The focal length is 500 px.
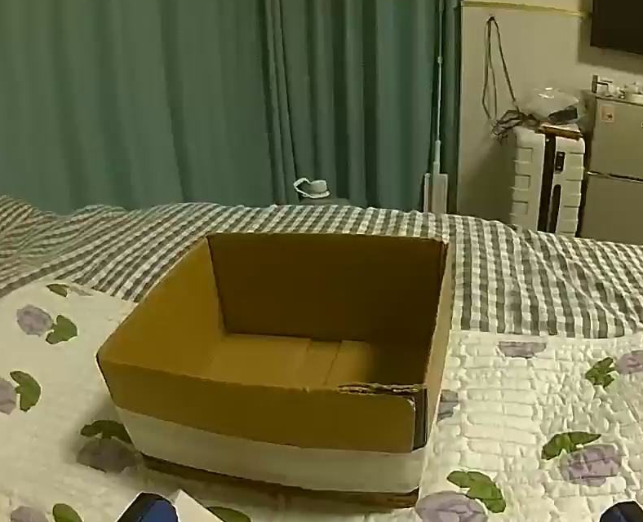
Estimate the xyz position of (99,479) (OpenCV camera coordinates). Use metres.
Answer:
(-0.174, 0.156, 0.330)

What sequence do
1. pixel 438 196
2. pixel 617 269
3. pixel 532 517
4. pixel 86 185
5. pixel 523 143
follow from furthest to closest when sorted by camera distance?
pixel 438 196 → pixel 523 143 → pixel 86 185 → pixel 617 269 → pixel 532 517

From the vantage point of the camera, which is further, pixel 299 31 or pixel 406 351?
pixel 299 31

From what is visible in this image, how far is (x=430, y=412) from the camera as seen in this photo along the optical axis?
27.5cm

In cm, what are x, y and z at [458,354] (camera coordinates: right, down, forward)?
(12.7, 8.5, 44.6)

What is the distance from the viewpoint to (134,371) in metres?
0.297

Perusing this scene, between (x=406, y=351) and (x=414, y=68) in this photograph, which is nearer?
(x=406, y=351)

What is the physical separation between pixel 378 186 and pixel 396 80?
0.531 meters

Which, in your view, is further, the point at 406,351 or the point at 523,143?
the point at 523,143

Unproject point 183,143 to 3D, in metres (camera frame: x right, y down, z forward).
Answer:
(-0.518, -0.447, 1.802)

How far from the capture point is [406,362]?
0.435 meters

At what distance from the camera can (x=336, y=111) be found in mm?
2385

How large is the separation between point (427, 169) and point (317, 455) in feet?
7.210

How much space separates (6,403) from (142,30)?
147.2cm

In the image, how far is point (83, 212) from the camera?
2.877ft

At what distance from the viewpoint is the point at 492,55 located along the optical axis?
2.008 m

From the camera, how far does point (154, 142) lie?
5.385 ft

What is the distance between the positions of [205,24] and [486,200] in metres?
1.475

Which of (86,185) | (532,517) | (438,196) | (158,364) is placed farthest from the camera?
(438,196)

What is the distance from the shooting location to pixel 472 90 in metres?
2.106

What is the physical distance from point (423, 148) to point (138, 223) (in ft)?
5.913

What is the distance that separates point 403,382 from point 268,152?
7.281 ft

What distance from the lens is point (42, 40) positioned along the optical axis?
1141 millimetres
